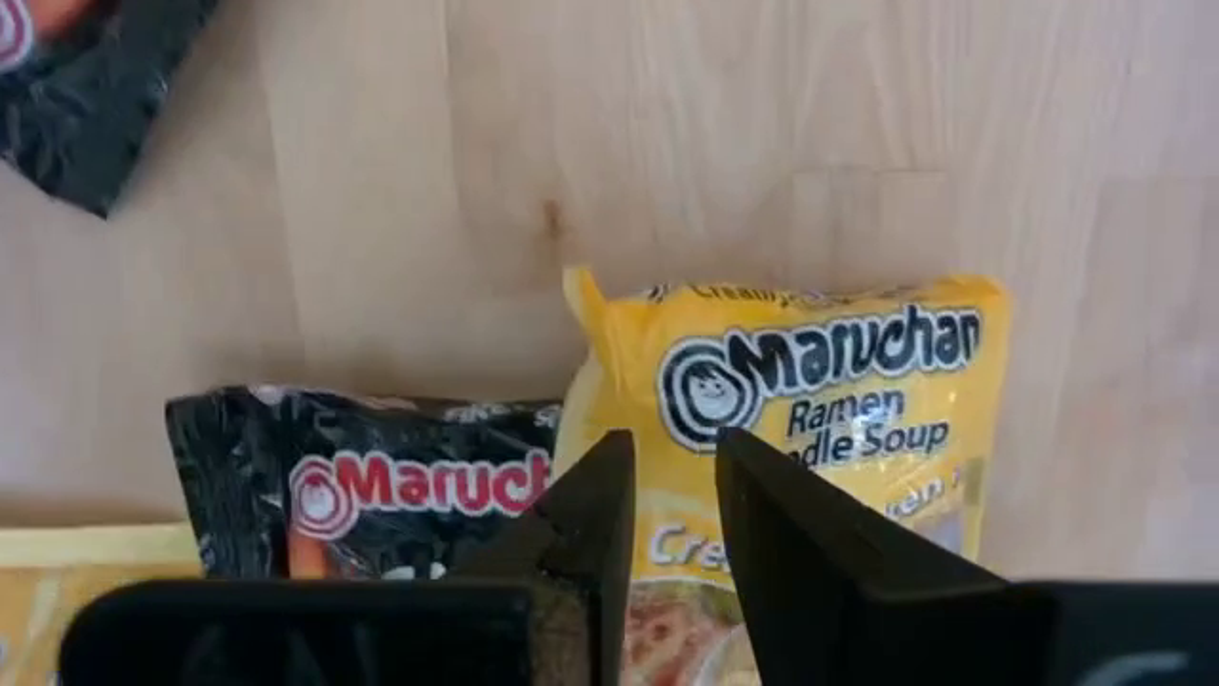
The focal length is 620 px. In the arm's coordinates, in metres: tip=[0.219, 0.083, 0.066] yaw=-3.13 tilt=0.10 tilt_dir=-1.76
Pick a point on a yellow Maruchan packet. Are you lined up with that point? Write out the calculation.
Yellow Maruchan packet: at (858, 378)
Spot straight below the gripper: (667, 439)
Offset right in the picture ≈ 0.044 m
Offset up in the picture ≈ 0.005 m
Picture right, in the arm's axes = (cos(yaw), sin(yaw)) = (cos(-3.13), sin(-3.13)) = (-1.000, -0.012)
Picture up, in the arm's axes = (-sin(yaw), cos(yaw)) = (0.012, -1.000)
Move = offset right × picture right + offset up × picture up = 0.044 × (-1.000, -0.012) + 0.005 × (0.012, -1.000) = (-0.044, -0.006) m
Goal = tip + move = (0.219, 0.083) + (-0.044, -0.006) = (0.175, 0.077) m
Length of the move = √((-0.044)² + (-0.006)²) = 0.044 m
Lined up (within 0.02 m)? 0.044 ≥ 0.02, so no
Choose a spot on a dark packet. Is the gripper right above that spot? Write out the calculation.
Dark packet: at (345, 486)
Spot straight below the gripper: (667, 439)
Offset right in the picture ≈ -0.077 m
Offset up in the picture ≈ -0.029 m
Picture right, in the arm's axes = (cos(yaw), sin(yaw)) = (cos(-3.13), sin(-3.13)) = (-1.000, -0.012)
Picture up, in the arm's axes = (-sin(yaw), cos(yaw)) = (0.012, -1.000)
Move = offset right × picture right + offset up × picture up = -0.077 × (-1.000, -0.012) + (-0.029) × (0.012, -1.000) = (0.077, 0.030) m
Goal = tip + move = (0.219, 0.083) + (0.077, 0.030) = (0.296, 0.113) m
Length of the move = √(0.077² + 0.030²) = 0.083 m
Lined up (within 0.02 m)? 0.083 ≥ 0.02, so no
